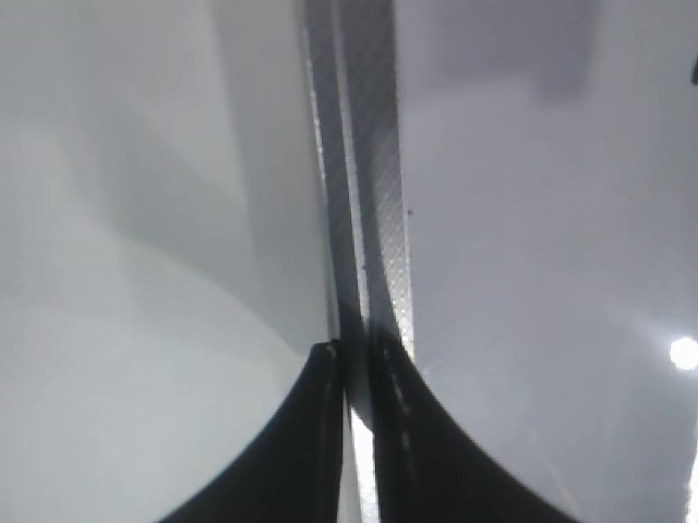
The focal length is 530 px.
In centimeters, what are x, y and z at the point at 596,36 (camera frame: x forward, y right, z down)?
(11.0, 5.0, -4.3)

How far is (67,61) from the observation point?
0.363ft

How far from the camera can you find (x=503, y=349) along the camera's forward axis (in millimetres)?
132

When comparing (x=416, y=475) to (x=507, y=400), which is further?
(x=507, y=400)

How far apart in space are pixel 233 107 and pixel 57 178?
0.141 feet

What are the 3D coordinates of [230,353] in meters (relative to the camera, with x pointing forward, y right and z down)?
(0.138, -0.031, 0.028)

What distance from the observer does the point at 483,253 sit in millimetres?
121

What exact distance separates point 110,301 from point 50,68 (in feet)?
0.178

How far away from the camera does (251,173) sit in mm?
121

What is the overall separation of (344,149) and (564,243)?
0.055 meters

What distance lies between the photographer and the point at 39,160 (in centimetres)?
11.8

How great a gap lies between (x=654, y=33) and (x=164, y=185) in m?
0.110

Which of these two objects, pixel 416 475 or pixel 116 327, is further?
pixel 116 327

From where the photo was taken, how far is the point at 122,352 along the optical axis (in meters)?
0.137

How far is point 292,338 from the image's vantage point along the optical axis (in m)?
0.137

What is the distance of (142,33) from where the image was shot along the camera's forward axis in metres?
0.109
